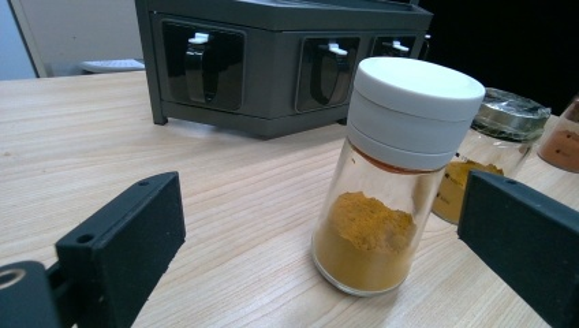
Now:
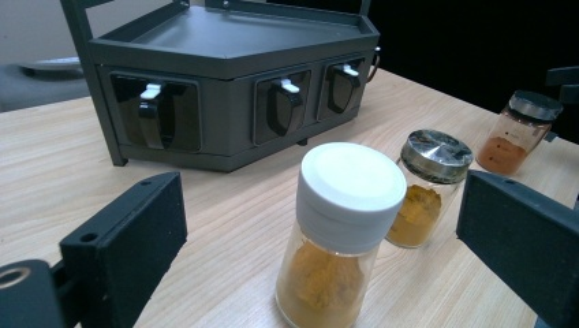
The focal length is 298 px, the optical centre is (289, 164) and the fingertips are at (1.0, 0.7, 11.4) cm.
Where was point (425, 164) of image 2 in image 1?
[491, 116]
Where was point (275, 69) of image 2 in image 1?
[324, 29]
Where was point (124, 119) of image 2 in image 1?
[170, 71]
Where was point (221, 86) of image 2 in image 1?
[269, 38]
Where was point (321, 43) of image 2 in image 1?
[372, 10]
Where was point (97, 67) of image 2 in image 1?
[151, 14]
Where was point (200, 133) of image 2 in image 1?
[242, 89]
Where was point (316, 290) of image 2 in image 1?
[361, 233]
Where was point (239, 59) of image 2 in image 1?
[290, 10]
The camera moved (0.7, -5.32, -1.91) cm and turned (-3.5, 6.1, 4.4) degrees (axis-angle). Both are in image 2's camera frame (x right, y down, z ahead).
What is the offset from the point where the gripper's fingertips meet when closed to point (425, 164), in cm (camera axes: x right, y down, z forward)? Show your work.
Same point in image 1: (491, 116)
Lens distortion: small
Without the rotation = (491, 116) rotated by (3.5, -6.1, -4.4) degrees = (445, 87)
Shift in y = 87 - 164 = -77 px
Pixels from centre = 87 - 164 = -77 px
Depth = (focal length * move down - pixels from centre * move ahead) / shift = (298 * (-5.32) - (-77) * (-1.91)) / (-77) = (-1585.36 - 147.07) / (-77) = -1732.43 / (-77) = 22.5 cm
Right of the camera = (x - centre x) * depth / focal length = (425 - 289) * 22.5 / 298 = 10.3 cm
Down from the camera = (y - centre y) * depth / focal length = (164 - 164) * 22.5 / 298 = 0.0 cm
From the fingertips = (right, down, depth) - fingertips = (10.3, 0.0, 22.5) - (1.0, 0.7, 11.4) = (9.3, -0.7, 11.1) cm
Would closing now pinch that exact spot? no
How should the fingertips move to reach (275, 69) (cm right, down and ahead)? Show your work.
Same point in image 1: (324, 29)
Lens distortion: small
Without the rotation = (324, 29) rotated by (3.5, -6.1, -4.4) degrees = (281, 6)
Shift in y = 6 - 69 = -63 px
Pixels from centre = 6 - 164 = -158 px
Depth = (focal length * move down - pixels from centre * move ahead) / shift = (298 * (-5.32) - (-158) * (-1.91)) / (-63) = (-1585.36 - 301.78) / (-63) = -1887.14 / (-63) = 30.0 cm
Right of the camera: about -1.5 cm
Down from the camera: about -9.7 cm
From the fingertips = (right, down, depth) - fingertips = (-1.5, -9.7, 30.0) - (1.0, 0.7, 11.4) = (-2.5, -10.4, 18.6) cm
Would closing now pinch that exact spot? no
